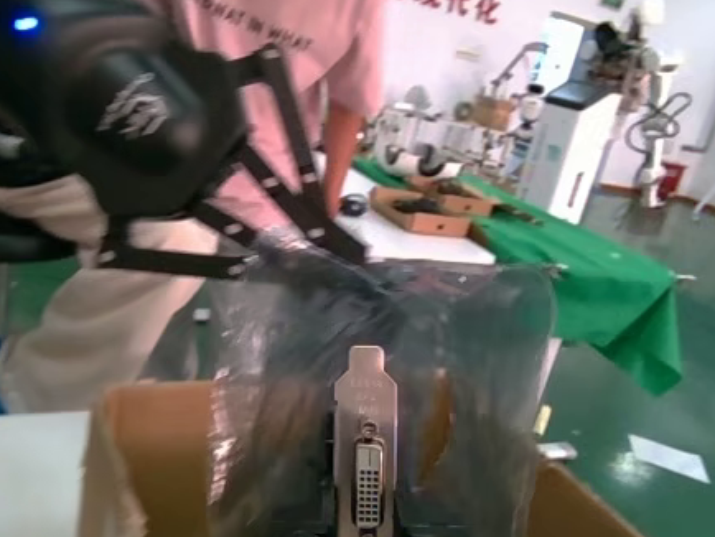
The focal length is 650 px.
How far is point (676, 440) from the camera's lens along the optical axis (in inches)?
99.14

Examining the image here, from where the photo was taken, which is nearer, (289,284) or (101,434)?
(289,284)

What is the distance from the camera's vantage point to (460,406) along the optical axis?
194 millimetres

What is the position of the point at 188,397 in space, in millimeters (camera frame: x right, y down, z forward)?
(-127, 97, 480)

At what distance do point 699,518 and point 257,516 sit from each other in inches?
90.36

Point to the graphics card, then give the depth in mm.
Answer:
(363, 494), 156 mm

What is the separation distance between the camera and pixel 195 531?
20.59 inches

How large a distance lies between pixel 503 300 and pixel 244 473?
9.3cm

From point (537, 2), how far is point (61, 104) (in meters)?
7.434

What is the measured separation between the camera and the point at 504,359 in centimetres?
19.8

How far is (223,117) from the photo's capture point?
26.0 centimetres

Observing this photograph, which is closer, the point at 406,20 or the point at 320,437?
the point at 320,437

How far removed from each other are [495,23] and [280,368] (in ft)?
23.624

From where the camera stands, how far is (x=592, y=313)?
4.452 ft

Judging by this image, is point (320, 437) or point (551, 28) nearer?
point (320, 437)

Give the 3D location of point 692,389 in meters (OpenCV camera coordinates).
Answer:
(1.532, 0.554, 3.013)

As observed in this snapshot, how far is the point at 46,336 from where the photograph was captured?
978 millimetres

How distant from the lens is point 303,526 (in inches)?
5.35
